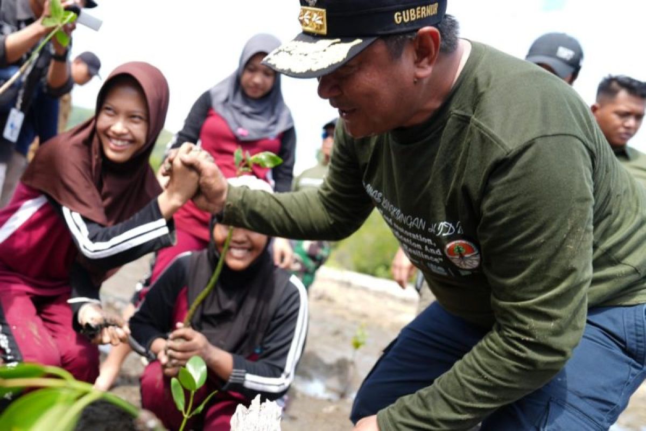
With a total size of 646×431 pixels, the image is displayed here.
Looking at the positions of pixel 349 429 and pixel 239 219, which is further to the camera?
pixel 349 429

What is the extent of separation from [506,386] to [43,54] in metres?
2.68

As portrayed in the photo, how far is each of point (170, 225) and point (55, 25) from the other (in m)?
0.82

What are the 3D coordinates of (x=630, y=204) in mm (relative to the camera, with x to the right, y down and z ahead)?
(868, -30, 2084)

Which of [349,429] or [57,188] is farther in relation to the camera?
[349,429]

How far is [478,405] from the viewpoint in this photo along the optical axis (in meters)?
1.82

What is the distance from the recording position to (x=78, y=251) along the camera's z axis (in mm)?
3053

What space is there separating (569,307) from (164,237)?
1.55 metres

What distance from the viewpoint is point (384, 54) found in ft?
5.80

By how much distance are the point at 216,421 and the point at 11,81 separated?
159 centimetres

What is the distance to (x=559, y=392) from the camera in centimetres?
201

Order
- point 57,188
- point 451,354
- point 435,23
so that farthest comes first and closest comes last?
point 57,188, point 451,354, point 435,23

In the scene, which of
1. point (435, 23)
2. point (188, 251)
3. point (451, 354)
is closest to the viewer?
point (435, 23)

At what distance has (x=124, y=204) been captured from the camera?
3.08m

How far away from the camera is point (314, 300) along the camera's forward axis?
316 inches

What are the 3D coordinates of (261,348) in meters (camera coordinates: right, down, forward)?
(-0.27, 0.58, 3.22)

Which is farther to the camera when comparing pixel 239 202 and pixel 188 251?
pixel 188 251

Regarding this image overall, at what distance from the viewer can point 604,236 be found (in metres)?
2.00

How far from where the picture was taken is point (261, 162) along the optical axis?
2514 mm

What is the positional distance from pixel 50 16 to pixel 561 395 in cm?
213

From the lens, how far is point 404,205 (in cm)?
207

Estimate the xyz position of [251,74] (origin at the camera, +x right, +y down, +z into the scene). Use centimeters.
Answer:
(-42, -83, 435)

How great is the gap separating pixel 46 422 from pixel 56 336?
261 centimetres
